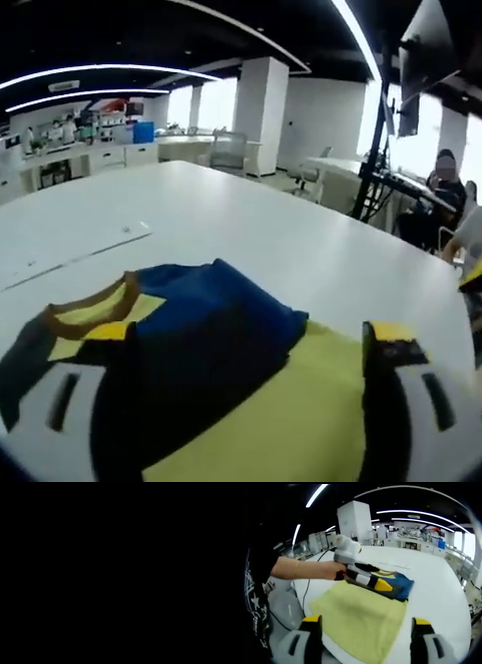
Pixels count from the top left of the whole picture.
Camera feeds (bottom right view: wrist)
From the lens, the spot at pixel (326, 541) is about 4.88m away.
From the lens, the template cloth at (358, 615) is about 0.24m away.
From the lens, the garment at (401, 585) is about 0.33m away.
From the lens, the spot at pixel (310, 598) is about 0.34m away.
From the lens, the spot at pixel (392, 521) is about 4.40m away.
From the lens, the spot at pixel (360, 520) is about 2.56m away.
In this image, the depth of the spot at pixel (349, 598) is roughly 0.31m.
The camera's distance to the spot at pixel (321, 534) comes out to 4.40m.
